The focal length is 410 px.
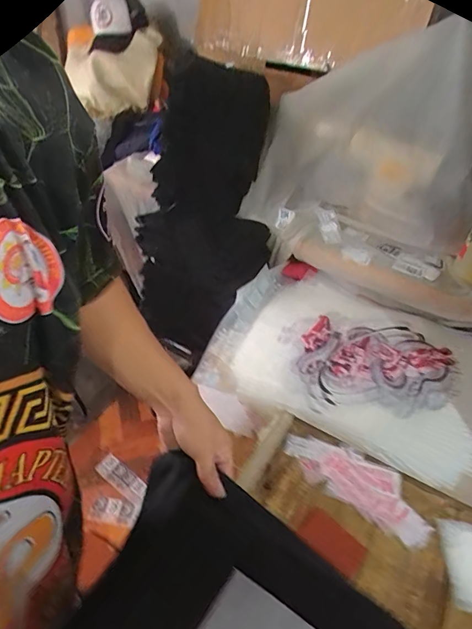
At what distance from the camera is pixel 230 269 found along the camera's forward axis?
1.067m

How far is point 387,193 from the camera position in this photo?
40.34 inches

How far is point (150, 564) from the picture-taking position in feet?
1.387

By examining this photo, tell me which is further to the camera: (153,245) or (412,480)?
(153,245)

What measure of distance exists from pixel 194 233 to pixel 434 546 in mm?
867

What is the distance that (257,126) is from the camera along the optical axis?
3.481ft

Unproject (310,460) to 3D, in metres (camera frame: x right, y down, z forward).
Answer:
(0.116, 0.226, 0.634)

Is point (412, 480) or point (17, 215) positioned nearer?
point (17, 215)

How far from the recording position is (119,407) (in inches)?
60.44

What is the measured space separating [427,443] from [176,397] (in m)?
0.510

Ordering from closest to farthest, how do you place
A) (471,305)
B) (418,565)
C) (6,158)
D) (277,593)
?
1. (6,158)
2. (277,593)
3. (418,565)
4. (471,305)

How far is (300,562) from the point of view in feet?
1.365

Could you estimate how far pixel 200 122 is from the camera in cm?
112.5

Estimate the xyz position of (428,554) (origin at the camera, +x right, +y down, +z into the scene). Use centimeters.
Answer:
(25.1, 31.4, 53.4)

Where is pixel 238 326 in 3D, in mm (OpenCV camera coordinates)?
(6, 29, 956)

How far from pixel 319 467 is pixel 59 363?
0.462m

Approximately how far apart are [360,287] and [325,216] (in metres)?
0.215

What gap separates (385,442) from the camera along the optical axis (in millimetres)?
738

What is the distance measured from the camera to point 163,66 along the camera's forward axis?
146.8 centimetres

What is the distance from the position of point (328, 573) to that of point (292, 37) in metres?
1.223

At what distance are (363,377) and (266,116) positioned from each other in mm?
691

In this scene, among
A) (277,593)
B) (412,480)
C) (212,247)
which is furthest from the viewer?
(212,247)
